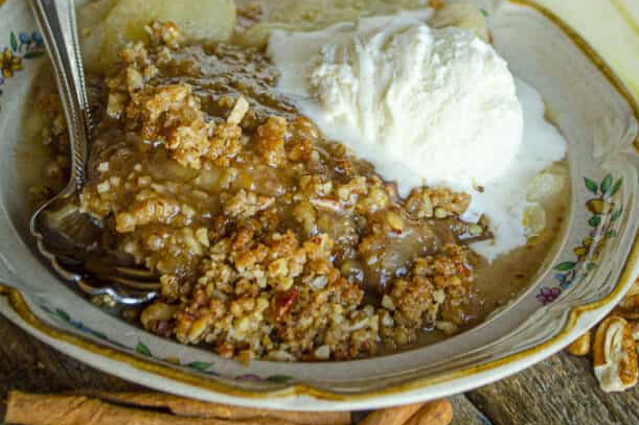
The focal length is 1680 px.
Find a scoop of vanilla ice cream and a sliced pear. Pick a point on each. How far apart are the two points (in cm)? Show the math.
Scoop of vanilla ice cream: at (406, 98), depth ~ 54.2 cm
Sliced pear: at (147, 8), depth ~ 58.1 cm
Difference across the image ~ 9.3 cm
Depth difference = 58.1 - 54.2 = 3.9 cm
Distance = sqrt(difference across the image**2 + depth difference**2) = sqrt(9.3**2 + 3.9**2) = 10.1 cm
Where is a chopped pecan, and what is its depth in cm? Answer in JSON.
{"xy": [615, 354], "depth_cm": 53.5}
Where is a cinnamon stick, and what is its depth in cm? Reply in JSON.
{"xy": [222, 408], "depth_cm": 49.6}
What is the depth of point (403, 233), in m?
0.522
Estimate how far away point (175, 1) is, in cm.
58.3
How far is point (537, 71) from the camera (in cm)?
60.3
